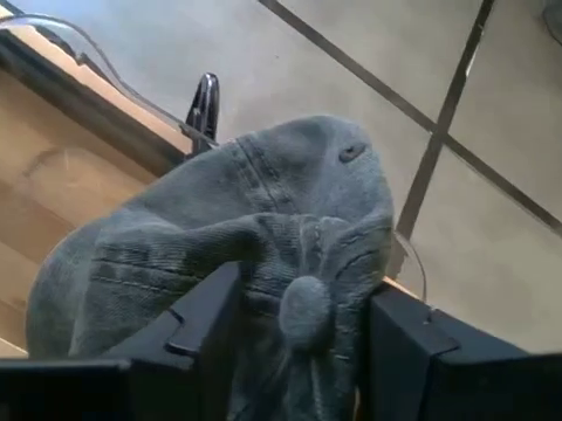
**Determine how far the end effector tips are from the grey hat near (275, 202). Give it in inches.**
about 0.9 in

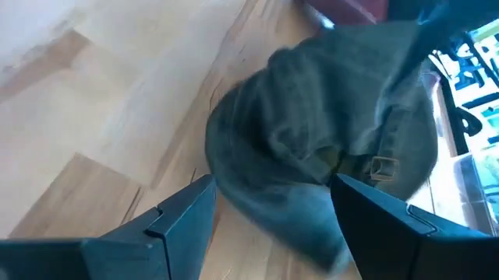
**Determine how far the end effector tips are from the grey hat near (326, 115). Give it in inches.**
about 2.2 in

